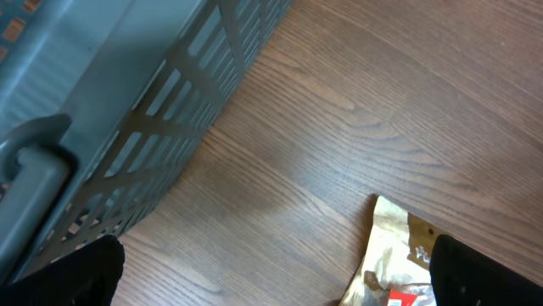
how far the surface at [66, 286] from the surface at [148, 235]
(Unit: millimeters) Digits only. 298
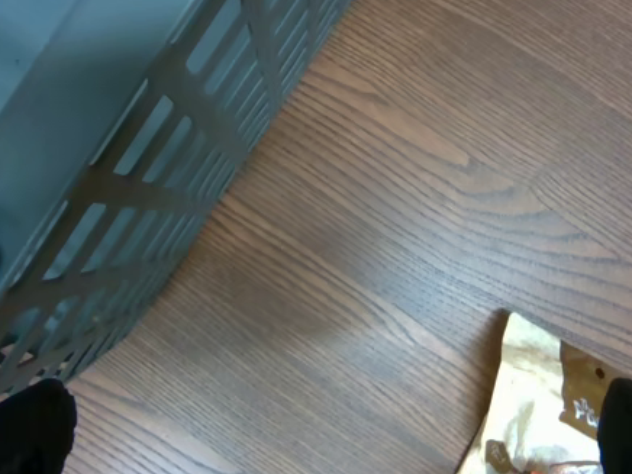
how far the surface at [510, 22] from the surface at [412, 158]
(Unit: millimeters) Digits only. 125
